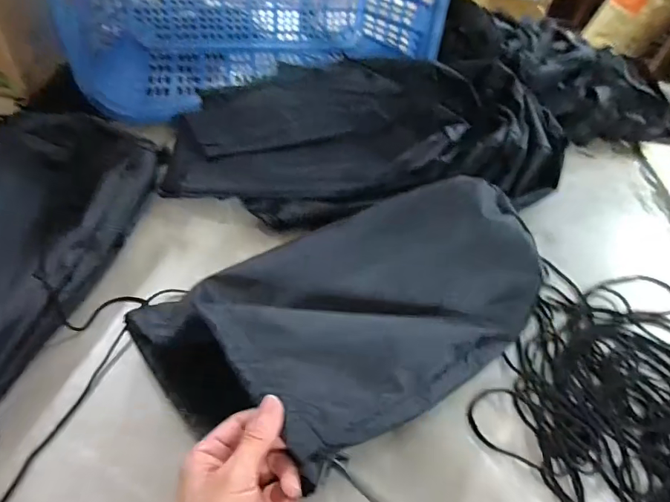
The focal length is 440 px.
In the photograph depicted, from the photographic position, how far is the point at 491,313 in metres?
0.49

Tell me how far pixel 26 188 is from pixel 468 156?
573mm

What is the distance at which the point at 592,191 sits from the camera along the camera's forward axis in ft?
2.34

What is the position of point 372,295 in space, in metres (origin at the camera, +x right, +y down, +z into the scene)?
(0.041, 0.050, 0.489)

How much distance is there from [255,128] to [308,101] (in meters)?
0.11

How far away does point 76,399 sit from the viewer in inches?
15.28

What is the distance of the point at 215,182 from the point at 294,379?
36.5cm

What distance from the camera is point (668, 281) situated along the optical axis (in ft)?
1.98

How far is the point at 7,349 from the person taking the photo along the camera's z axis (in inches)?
14.73

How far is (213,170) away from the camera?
0.61 meters

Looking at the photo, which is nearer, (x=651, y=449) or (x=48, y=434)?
(x=48, y=434)

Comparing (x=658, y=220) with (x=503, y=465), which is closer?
(x=503, y=465)

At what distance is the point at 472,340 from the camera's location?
447mm

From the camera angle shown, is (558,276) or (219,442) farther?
(558,276)

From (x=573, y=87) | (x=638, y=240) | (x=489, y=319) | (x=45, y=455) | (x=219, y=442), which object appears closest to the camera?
(x=219, y=442)

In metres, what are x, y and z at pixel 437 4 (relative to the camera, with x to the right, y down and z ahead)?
(0.164, -0.397, 0.739)

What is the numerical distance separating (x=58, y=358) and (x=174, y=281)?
0.14 meters

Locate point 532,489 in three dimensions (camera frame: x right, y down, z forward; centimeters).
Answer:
(17.4, 21.1, 38.7)

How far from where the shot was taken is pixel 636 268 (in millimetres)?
625

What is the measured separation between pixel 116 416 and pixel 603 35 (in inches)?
110.98

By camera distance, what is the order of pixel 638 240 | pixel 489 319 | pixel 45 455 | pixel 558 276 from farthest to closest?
pixel 638 240 > pixel 558 276 > pixel 489 319 > pixel 45 455

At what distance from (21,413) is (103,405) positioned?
0.228 ft

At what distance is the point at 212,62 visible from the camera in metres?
0.90
